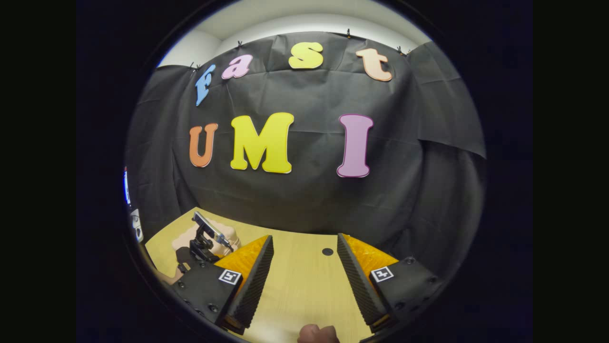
Prompt: Could you work out the distance between the spot at (258, 81) and the spot at (256, 206) (m)? Round it.
Response: 0.82

Prompt: Is the spot at (384, 96) at less than 0.37 metres from the camera?
Response: No

Prompt: closest to cam between the spot at (279, 206) and the spot at (317, 95)?
Response: spot at (317, 95)

Prompt: How far is the spot at (258, 81) from me, looking through this camera (m)? Round it.
Response: 0.66

